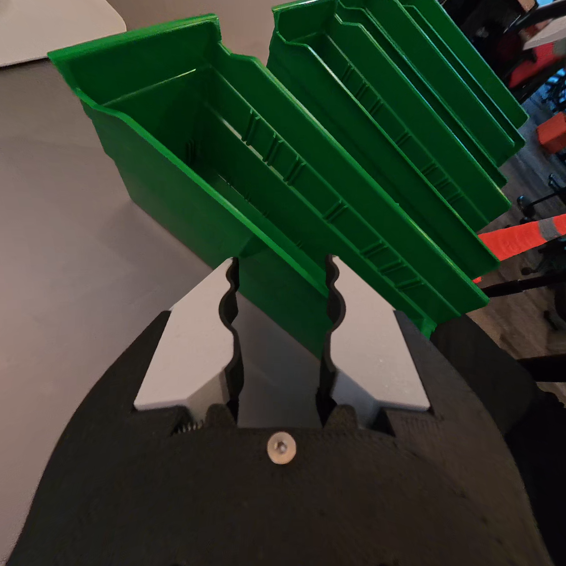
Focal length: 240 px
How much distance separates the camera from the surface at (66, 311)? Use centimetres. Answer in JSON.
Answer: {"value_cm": 15.8}
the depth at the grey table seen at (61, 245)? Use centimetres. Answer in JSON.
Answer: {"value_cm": 16.7}
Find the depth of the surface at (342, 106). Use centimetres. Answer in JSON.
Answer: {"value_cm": 19.8}
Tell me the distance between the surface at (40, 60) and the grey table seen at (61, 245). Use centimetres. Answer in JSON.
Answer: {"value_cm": 16.7}
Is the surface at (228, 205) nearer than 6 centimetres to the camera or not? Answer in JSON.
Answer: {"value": false}
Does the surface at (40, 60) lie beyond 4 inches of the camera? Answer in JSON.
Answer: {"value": true}
